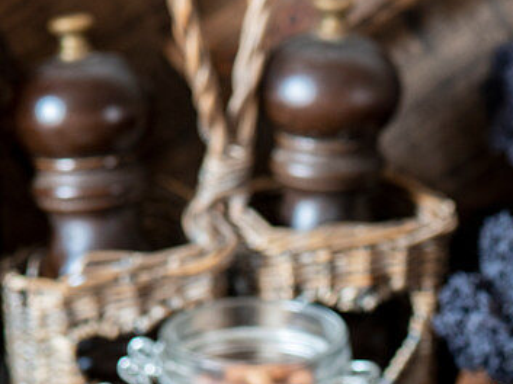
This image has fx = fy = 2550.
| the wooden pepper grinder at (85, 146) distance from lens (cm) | 120.4 |
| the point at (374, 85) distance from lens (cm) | 123.5 |
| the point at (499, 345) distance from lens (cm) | 119.7 |
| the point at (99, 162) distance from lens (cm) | 121.5 |
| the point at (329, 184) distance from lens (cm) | 125.4 |
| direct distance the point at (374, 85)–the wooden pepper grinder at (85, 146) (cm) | 14.2 |
